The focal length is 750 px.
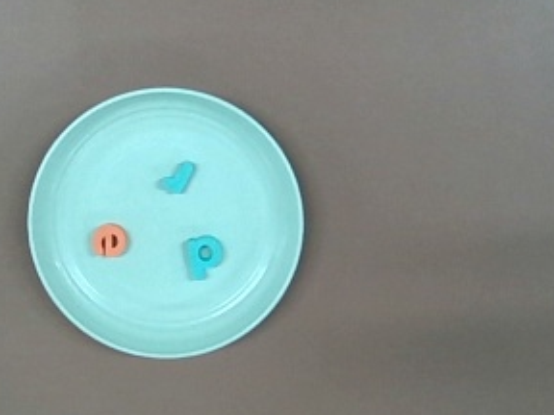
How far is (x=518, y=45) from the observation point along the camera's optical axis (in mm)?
562

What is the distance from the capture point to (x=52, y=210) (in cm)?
53.3

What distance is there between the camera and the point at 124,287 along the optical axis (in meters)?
0.556

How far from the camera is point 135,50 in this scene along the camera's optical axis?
53.8 cm

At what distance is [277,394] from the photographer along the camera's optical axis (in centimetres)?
58.6

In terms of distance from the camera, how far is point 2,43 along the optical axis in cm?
52.8

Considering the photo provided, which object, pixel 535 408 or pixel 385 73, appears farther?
pixel 535 408

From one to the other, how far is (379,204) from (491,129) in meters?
0.100

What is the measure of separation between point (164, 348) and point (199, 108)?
7.11 inches

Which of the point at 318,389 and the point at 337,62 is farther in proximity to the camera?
the point at 318,389

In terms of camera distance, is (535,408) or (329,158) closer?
(329,158)

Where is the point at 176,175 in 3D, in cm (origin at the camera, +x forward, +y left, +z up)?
(54.6, 7.5, 2.4)

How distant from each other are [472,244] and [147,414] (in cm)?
28.3

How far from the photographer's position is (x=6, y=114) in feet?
1.756

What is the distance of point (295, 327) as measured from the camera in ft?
1.899

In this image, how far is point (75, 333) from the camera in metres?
0.565

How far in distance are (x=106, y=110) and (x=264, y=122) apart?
0.381 ft

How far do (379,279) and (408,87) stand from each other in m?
0.146

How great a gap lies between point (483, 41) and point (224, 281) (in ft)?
0.858

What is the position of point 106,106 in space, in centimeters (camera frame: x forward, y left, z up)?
(51.5, 12.0, 7.1)

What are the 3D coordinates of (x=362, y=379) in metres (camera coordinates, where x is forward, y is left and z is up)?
(0.589, -0.065, -0.134)
